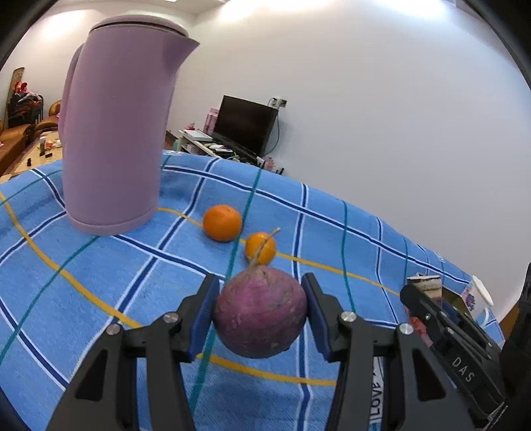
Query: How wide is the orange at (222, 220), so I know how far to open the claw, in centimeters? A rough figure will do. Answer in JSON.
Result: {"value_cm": 5}
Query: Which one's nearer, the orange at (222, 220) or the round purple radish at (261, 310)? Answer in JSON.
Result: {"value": "round purple radish"}
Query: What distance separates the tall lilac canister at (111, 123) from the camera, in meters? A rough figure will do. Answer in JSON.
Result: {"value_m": 0.13}
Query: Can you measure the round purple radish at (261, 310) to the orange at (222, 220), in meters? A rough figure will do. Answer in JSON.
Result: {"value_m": 0.16}
